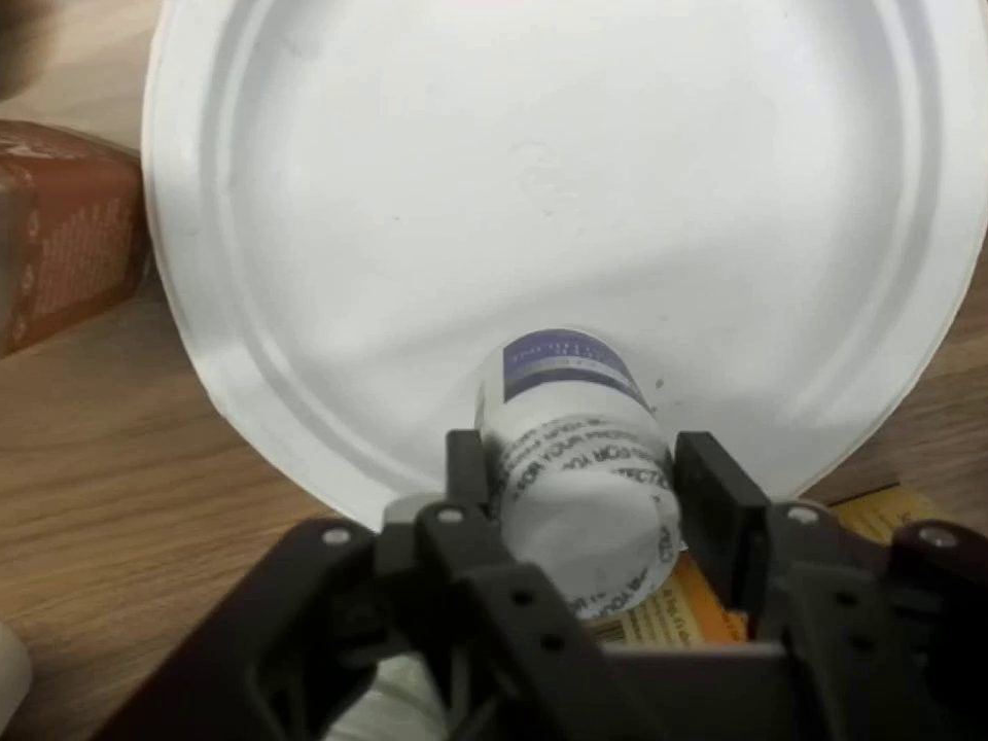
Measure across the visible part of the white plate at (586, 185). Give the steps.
True size ~ 21.6 cm
Edges: (157, 263), (975, 263)
Apparent size = 975 - 157 = 818 px
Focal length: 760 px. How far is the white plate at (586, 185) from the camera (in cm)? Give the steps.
Depth = focal length * true size / apparent size = 760 * 21.6 / 818 = 20.1 cm
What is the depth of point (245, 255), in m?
0.212
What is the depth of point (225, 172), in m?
0.202
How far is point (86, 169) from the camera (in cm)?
17.9
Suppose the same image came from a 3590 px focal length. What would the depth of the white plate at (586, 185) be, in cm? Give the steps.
Depth = focal length * true size / apparent size = 3590 * 21.6 / 818 = 94.8 cm
